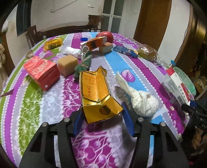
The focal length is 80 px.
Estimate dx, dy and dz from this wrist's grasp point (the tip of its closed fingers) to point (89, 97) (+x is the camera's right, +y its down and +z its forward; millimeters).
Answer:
(-19, -19, -26)

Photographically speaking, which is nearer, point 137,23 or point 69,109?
point 69,109

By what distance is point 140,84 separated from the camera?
0.178 metres

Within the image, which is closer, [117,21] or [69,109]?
[69,109]

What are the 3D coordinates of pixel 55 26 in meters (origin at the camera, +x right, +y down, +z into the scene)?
(-0.950, -1.169, 1.004)

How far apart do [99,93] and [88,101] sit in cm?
2.1

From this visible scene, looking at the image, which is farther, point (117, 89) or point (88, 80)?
point (117, 89)

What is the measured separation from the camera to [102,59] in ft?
0.773

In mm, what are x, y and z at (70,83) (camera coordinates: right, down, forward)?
(-71, -4, 157)

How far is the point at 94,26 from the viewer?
41.88 inches

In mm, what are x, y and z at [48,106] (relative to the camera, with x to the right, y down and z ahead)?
(-103, 38, 115)

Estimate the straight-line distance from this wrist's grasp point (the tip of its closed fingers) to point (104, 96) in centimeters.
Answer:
3.2

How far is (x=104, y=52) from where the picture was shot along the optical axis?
0.870 feet

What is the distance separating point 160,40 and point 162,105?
1.669 m

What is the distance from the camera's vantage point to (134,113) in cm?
8.7

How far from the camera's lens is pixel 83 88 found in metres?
0.112

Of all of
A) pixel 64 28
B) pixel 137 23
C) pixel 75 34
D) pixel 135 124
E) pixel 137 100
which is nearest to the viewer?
pixel 135 124

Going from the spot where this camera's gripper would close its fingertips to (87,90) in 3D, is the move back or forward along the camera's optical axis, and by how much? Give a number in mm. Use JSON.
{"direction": "back", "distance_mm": 19}

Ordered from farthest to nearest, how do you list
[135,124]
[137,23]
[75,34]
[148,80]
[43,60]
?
[137,23] → [75,34] → [148,80] → [43,60] → [135,124]

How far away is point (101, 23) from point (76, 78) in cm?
247.6

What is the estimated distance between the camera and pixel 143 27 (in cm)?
154.3

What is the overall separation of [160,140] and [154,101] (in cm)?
6.9

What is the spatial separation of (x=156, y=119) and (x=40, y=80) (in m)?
0.236

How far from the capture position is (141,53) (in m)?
0.290

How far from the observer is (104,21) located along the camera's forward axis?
1.804 meters

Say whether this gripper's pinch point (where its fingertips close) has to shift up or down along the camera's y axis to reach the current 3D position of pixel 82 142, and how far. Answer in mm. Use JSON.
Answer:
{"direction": "down", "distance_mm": 45}

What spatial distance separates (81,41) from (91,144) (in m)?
0.403
